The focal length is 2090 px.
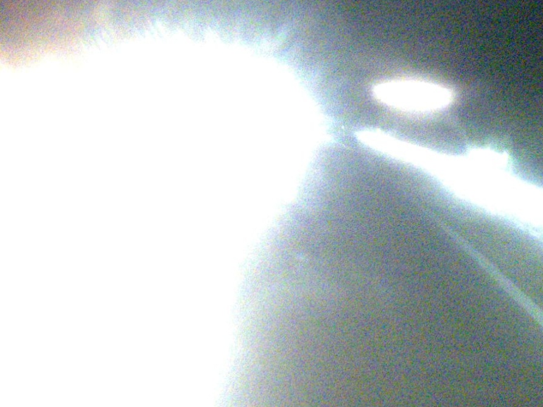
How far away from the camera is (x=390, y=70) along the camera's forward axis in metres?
78.5

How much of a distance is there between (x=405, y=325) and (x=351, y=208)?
63.7 meters

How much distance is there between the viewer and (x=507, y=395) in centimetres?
1160

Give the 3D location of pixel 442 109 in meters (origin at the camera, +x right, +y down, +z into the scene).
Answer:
(6.44, -3.52, 78.52)

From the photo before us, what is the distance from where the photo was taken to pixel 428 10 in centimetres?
7829

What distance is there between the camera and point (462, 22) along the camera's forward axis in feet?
257

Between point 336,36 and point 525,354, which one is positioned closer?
point 525,354

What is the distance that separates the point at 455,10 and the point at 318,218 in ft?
30.7

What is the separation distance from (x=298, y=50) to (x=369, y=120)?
147 inches

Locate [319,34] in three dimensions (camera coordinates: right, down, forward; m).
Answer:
(1.80, -6.35, 78.56)

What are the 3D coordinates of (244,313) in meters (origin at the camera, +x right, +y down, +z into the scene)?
(-0.21, 0.87, 16.75)

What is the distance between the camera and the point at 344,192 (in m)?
78.8

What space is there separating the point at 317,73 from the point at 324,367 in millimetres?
66425

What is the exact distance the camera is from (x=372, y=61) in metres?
78.6

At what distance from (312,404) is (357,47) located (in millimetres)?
67843

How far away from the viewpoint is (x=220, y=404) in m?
11.1

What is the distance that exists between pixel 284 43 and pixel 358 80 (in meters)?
3.10

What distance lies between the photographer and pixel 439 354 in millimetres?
13357

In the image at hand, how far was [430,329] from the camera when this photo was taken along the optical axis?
15.2 m
